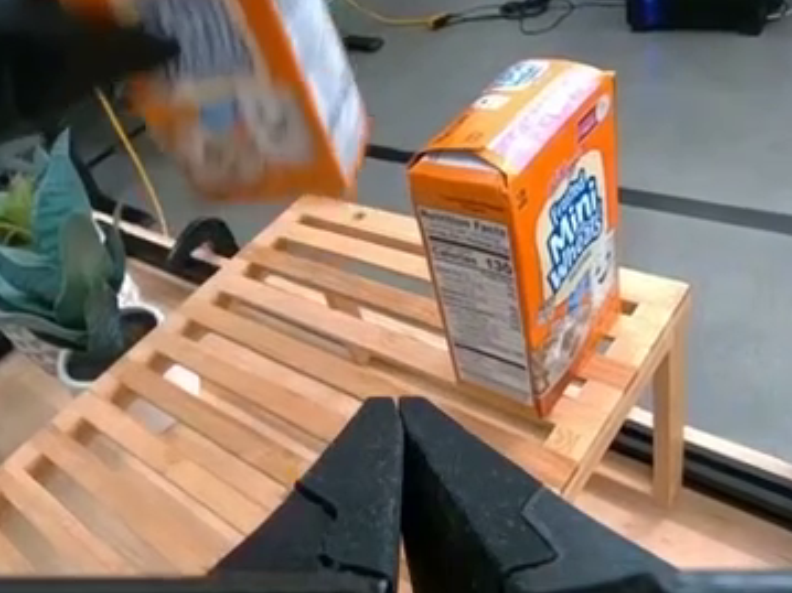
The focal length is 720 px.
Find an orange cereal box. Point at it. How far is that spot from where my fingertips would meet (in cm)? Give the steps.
Where the fingertips would meet: pixel (404, 424), depth ≈ 10.9 cm
Orange cereal box: pixel (515, 168), depth ≈ 22.5 cm
Forward = object depth - fingertip depth = 22.5 - 10.9 = 11.6 cm
Right of the fingertips ≈ 4.6 cm
Down from the fingertips ≈ -6.1 cm
Straight-line distance = sqrt(forward^2 + right^2 + down^2) = sqrt(11.6^2 + 4.6^2 + (-6.1)^2) = 13.9 cm
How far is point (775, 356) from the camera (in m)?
1.421
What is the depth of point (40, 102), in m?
0.252
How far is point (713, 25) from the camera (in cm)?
253.0
